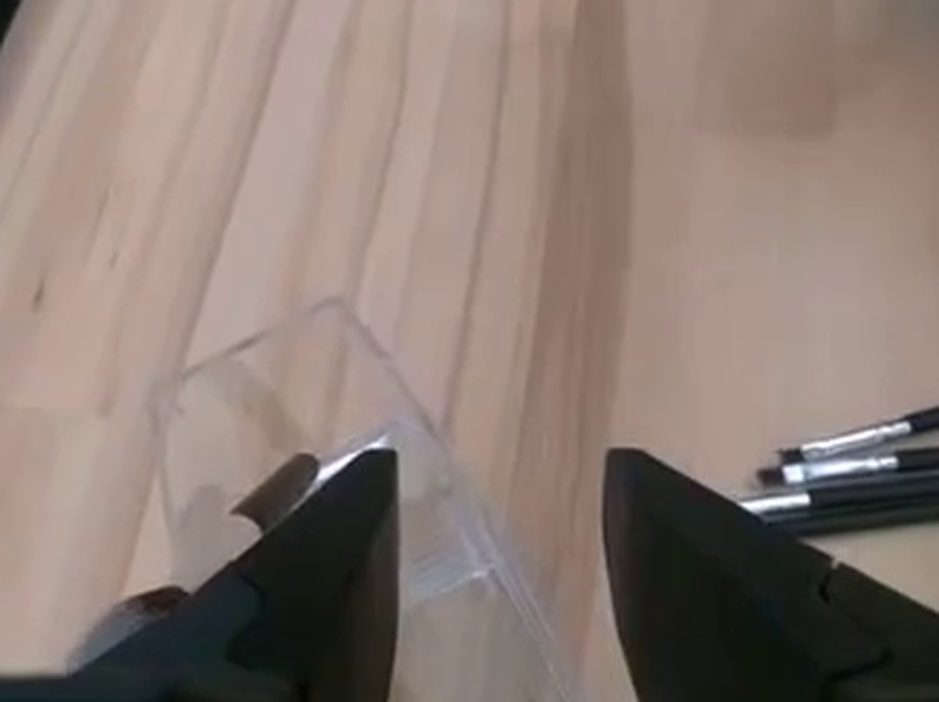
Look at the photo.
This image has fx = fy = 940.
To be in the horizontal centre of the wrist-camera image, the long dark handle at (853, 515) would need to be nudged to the left.
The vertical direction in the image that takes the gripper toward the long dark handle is down.
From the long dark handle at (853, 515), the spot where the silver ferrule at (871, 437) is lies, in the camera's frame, 0.009 meters to the right, 0.021 meters up and 0.009 meters forward.
